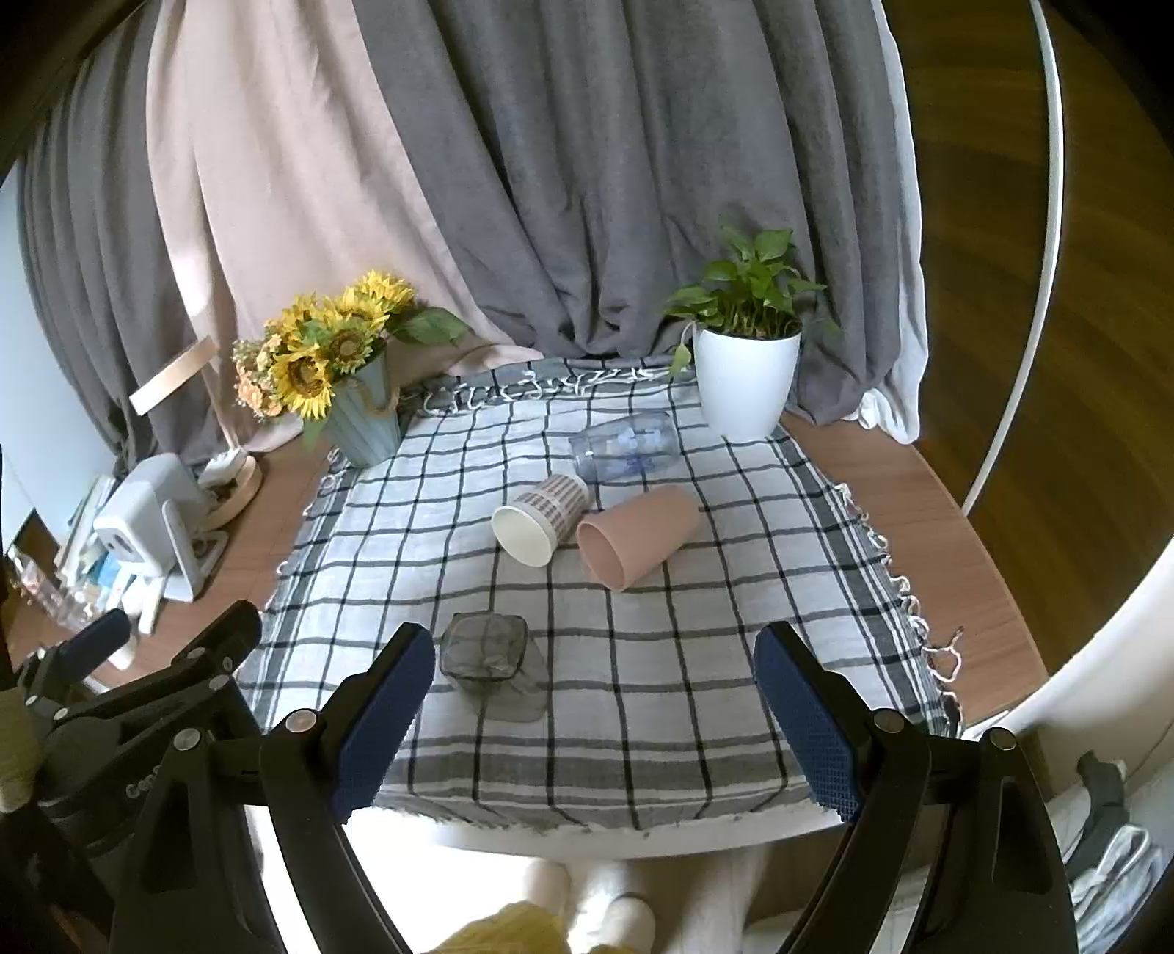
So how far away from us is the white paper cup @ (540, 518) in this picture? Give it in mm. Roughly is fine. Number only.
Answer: 423
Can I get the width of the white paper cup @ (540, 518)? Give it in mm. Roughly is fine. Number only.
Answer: 64
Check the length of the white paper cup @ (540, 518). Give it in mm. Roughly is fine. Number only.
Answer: 103
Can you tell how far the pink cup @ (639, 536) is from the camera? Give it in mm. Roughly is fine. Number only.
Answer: 397
